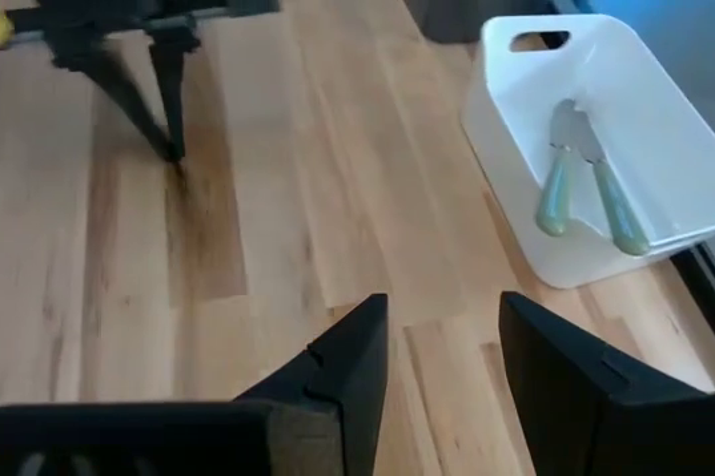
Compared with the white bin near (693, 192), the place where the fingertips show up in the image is lower.
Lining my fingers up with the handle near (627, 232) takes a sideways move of 109 mm right.
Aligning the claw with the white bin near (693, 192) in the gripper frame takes 199 mm right and 24 mm down.
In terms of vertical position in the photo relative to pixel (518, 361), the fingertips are further up.
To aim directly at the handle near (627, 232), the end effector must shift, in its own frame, down.
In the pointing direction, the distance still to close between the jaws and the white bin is 212 mm.
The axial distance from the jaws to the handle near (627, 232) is 125 mm.
